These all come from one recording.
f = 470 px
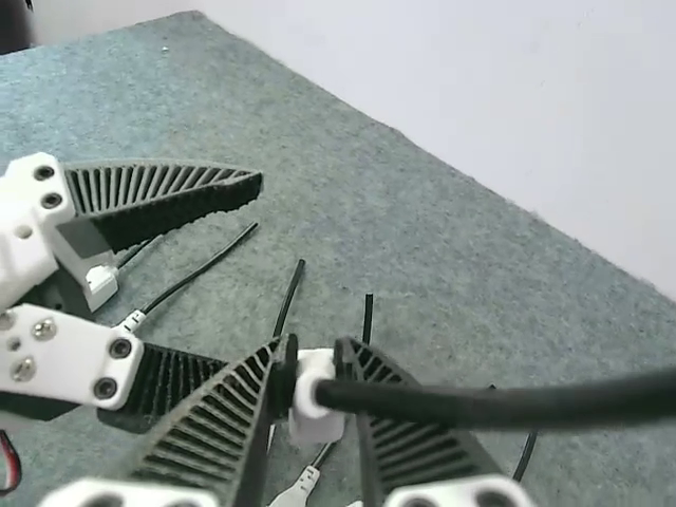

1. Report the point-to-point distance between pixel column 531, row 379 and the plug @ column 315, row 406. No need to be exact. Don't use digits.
Eleven inches
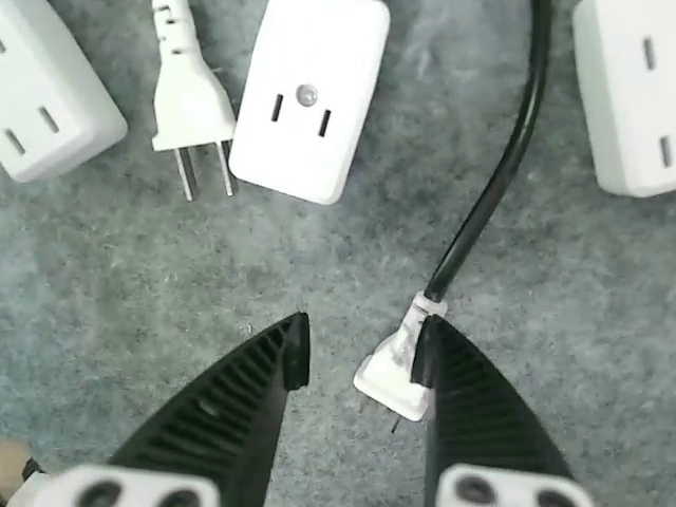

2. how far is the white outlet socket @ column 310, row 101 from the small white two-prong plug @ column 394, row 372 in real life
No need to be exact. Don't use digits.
Three inches
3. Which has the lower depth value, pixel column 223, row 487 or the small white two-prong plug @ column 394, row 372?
Pixel column 223, row 487
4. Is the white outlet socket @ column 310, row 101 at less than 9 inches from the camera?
Yes
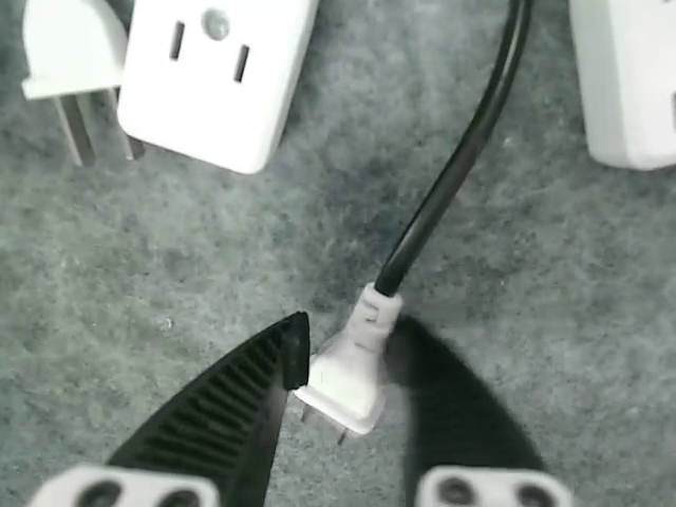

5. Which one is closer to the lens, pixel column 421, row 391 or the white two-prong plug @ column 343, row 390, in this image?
Pixel column 421, row 391
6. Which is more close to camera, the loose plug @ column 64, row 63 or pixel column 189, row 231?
The loose plug @ column 64, row 63
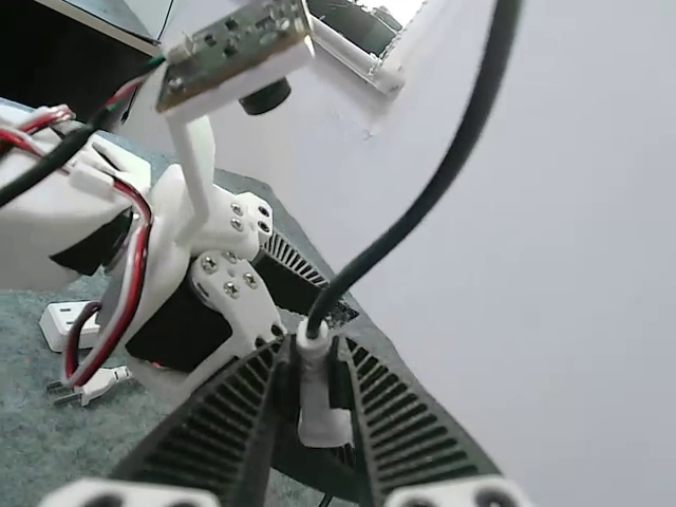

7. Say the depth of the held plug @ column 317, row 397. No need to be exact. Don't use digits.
Five inches
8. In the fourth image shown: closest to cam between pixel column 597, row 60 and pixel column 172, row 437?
Pixel column 172, row 437
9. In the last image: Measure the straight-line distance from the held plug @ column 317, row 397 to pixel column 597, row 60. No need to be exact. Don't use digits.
Twenty inches
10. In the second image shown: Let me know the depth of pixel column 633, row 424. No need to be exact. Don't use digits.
Six inches
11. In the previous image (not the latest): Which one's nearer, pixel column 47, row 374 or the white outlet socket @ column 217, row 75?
The white outlet socket @ column 217, row 75
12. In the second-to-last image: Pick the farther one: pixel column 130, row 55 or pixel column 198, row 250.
Pixel column 198, row 250
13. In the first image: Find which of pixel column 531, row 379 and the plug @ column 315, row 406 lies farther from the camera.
Pixel column 531, row 379
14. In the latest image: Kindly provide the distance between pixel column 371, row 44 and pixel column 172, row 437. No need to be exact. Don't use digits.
Twenty-seven inches
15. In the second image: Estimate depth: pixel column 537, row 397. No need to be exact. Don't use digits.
Six inches
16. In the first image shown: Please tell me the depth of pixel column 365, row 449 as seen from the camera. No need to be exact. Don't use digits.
Four inches
